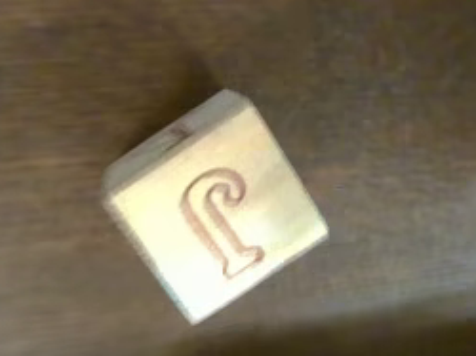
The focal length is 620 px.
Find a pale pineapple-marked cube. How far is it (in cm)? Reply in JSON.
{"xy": [208, 200], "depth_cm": 11.1}
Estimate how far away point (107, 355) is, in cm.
14.9
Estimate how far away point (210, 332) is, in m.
0.151
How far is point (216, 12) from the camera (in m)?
0.132
